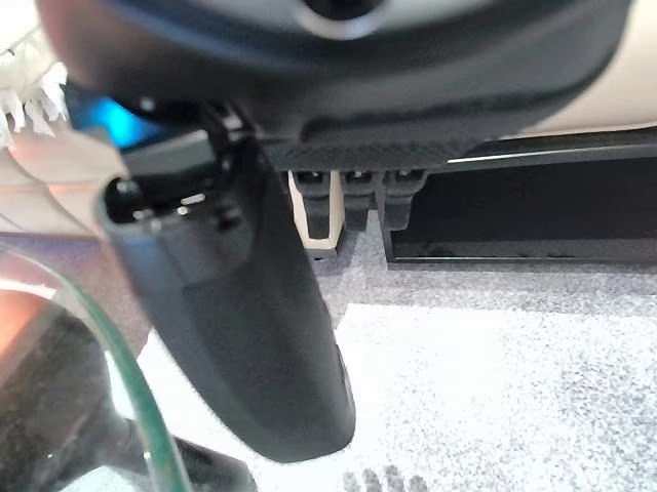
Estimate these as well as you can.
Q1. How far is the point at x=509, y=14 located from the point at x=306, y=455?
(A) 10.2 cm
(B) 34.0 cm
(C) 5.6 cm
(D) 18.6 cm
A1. (A)

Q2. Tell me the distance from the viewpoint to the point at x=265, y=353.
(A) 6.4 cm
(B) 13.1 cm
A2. (A)

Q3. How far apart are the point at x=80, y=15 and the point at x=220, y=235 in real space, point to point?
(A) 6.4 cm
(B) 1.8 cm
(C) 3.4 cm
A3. (C)

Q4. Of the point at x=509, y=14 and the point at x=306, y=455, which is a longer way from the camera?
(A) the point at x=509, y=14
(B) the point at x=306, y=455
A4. (B)

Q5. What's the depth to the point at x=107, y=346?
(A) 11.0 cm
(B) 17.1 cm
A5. (A)

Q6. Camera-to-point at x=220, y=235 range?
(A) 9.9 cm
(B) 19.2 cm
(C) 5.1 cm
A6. (C)

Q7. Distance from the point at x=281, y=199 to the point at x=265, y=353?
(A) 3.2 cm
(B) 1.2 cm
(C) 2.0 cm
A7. (A)

